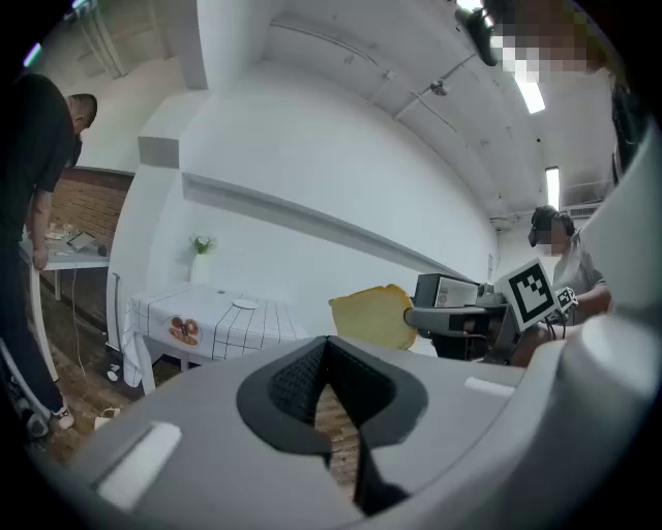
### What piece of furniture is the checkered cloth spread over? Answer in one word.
Table

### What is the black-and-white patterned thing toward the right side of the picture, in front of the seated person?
A square marker board

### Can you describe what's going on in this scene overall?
This is a wide, fisheye view of a white-walled room with a wooden floor and lights on the ceiling, seen from a camera mounted above a pale grey device with a dark opening. A person in dark clothes leans over a white table on the left, while another person wearing something dark on their head is at the right near some equipment. Between them are a covered table and a yellow object.

### I'd like the distance from the camera to the gridded cloth located at (206, 317).
0.52 m.

### the spot at pixel (472, 249) further than 3.6 m from cam
No.

### Quick check: how far is the gridded cloth located at (206, 317) from the plate located at (245, 303)?
0.33 m.

### Does the camera see the spot at pixel (356, 156) at a greater distance than the plate located at (245, 303)?
Yes.

